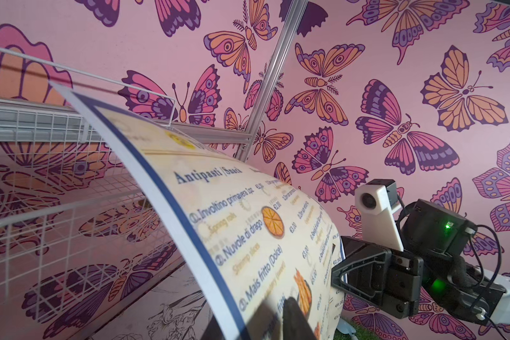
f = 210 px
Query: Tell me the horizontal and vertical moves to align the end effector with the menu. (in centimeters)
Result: 0.2 to the left; 2.3 up
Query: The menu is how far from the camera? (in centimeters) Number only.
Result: 10.1
